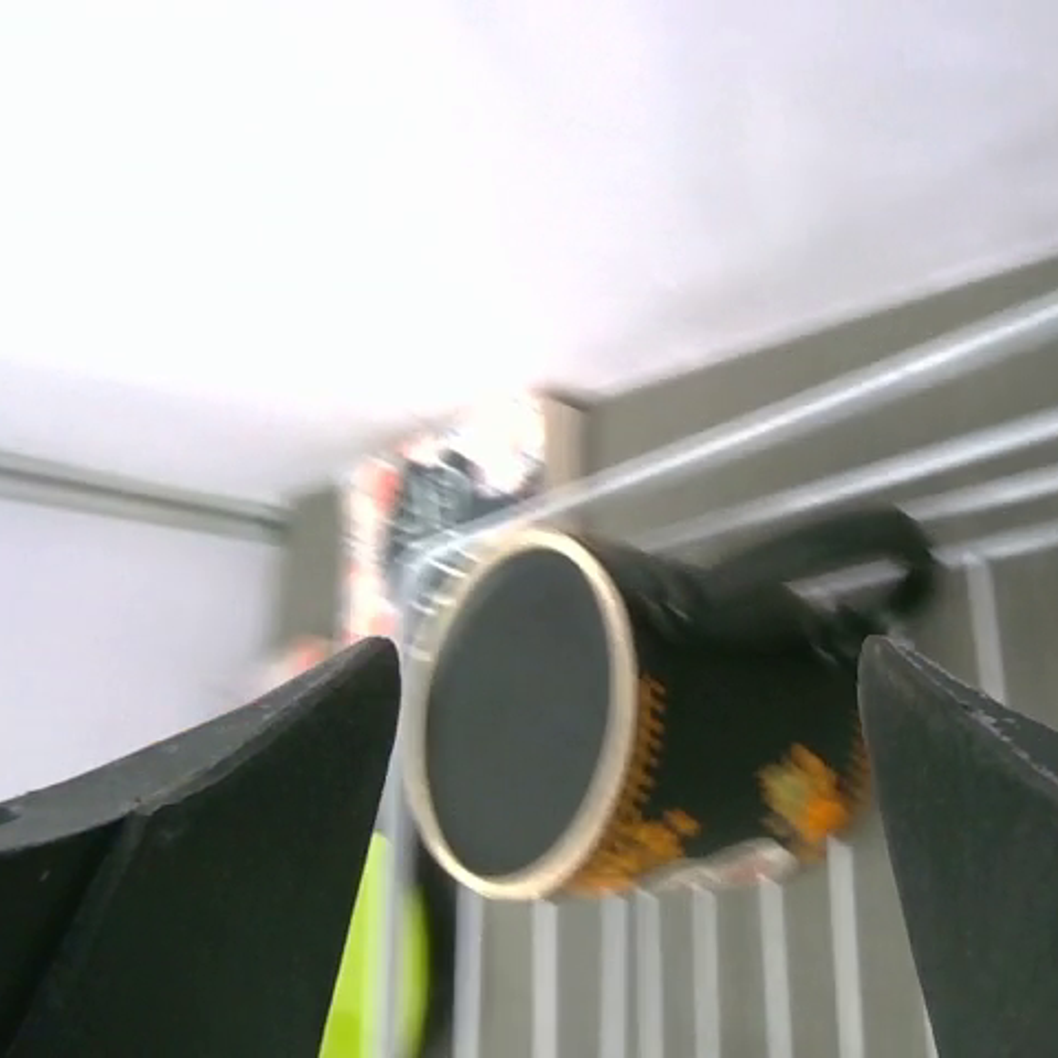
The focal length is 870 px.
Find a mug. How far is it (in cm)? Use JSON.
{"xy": [629, 717], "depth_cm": 20.6}
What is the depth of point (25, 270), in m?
0.35
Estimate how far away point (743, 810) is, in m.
0.23
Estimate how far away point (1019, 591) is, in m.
0.27
